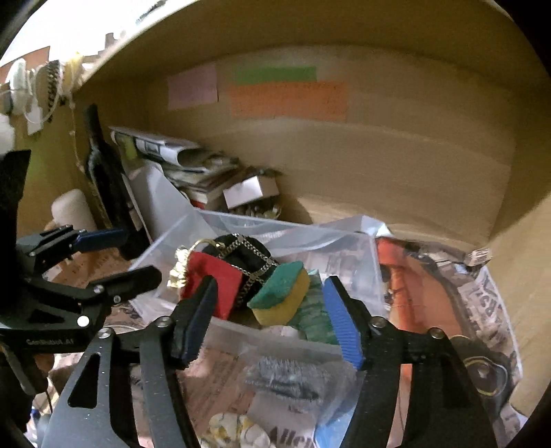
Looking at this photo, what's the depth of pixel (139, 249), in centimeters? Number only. 33.9
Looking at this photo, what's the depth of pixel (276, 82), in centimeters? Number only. 29.1
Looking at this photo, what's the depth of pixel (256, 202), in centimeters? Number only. 36.3
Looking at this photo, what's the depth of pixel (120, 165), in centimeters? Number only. 28.2
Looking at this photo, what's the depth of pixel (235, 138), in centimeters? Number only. 38.0
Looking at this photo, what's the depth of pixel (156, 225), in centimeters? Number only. 32.9
